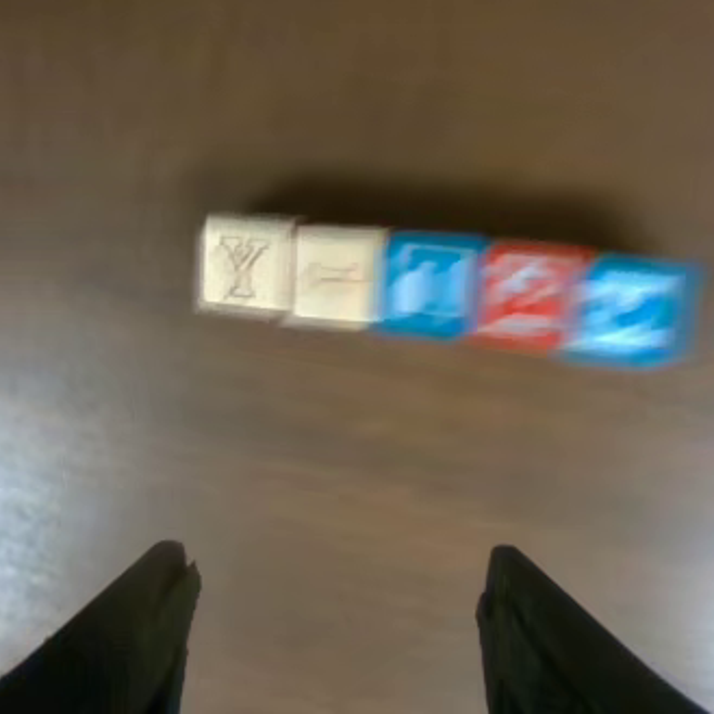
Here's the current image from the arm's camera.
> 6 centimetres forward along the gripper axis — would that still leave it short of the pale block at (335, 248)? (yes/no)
Yes
